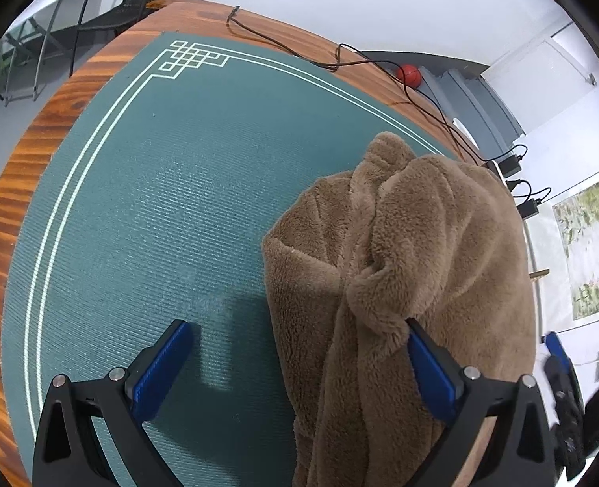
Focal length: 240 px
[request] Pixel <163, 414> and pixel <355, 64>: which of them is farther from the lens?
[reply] pixel <355, 64>
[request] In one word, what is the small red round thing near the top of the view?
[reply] ball
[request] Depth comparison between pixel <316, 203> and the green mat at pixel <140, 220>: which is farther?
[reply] pixel <316, 203>
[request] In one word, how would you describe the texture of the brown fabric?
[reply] fuzzy
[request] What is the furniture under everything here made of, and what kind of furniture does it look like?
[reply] a wooden table
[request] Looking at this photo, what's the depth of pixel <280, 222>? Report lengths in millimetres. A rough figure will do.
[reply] 145 mm
